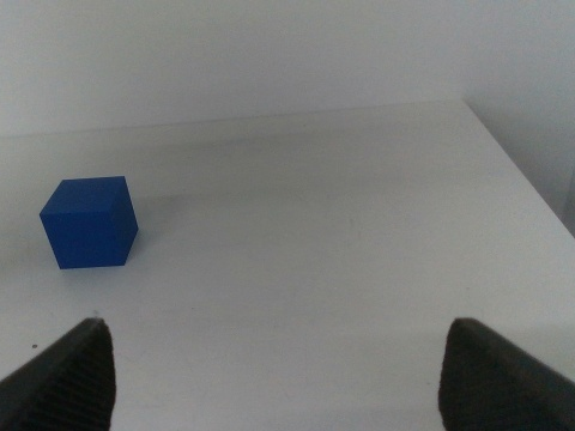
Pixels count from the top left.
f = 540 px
Which side edge, right or left, would the blue cube seen at 88,213 leave the frame through if it took the longest horizontal path out?
A. right B. left
A.
Starting from the centre of the picture, which direction leads away from the blue cube seen at 88,213, right or left?
A. right B. left
A.
